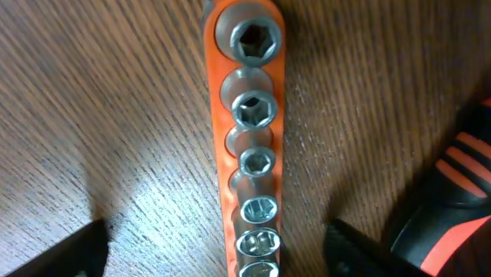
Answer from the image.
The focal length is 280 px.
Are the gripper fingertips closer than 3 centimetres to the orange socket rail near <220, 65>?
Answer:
no
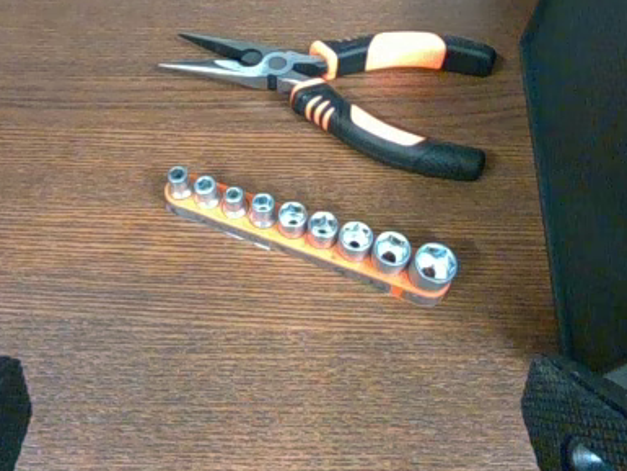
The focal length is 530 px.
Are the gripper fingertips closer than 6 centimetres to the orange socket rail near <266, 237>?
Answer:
no
